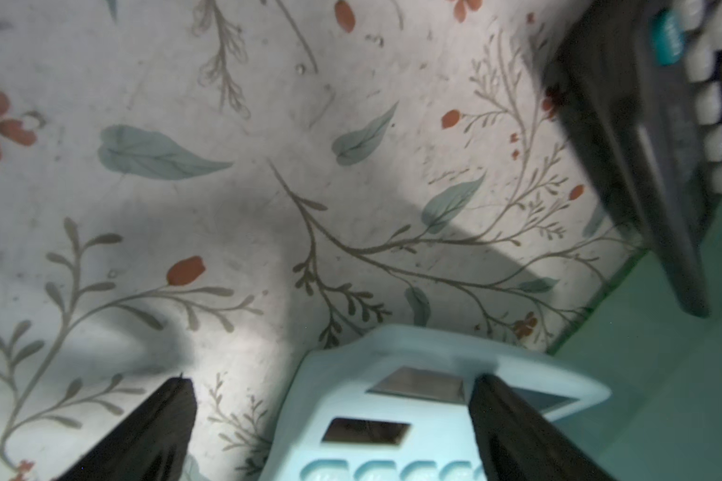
<question>Teleop check: in the wrist view, should I jog up or down to line up with the black calculator, and how far? Tell me briefly.</question>
<answer>About 85 millimeters up.</answer>
<question>To get my fingers lined up with the black calculator, which way and how far do I move sideways? Tell me briefly.</question>
<answer>Something like 110 millimeters to the right.</answer>
